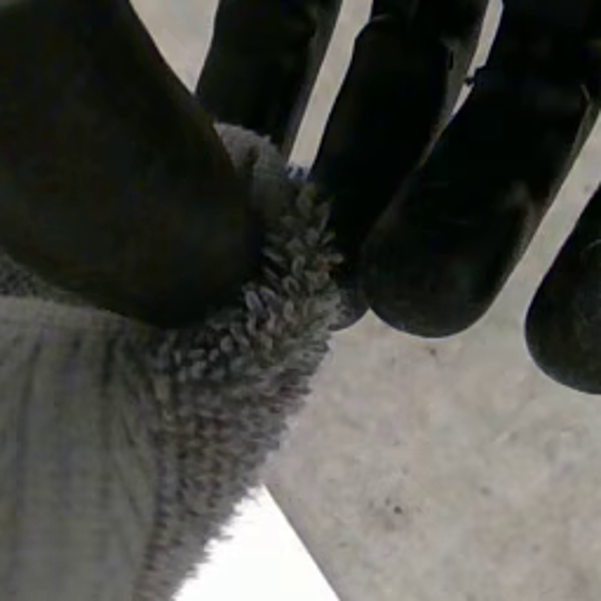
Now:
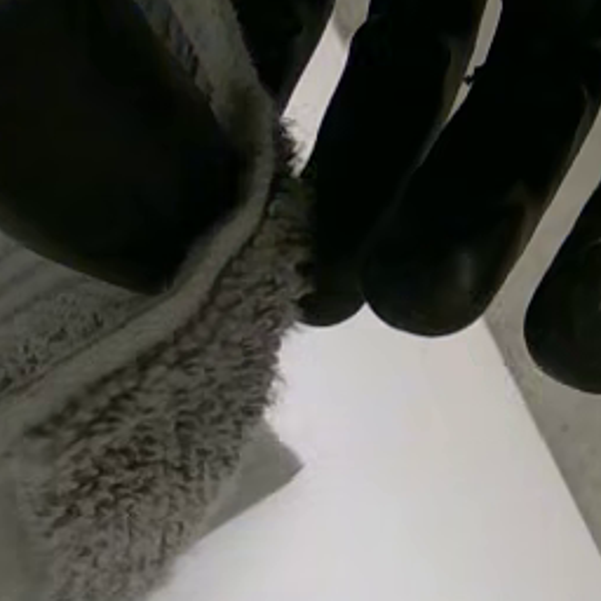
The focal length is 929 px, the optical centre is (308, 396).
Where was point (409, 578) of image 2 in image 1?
out of view
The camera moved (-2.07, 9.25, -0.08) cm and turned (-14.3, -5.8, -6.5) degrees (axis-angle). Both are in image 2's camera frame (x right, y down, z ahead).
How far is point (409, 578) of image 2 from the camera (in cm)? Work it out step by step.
In image 1: out of view, so can't triangulate
Depth ≈ 48.8 cm
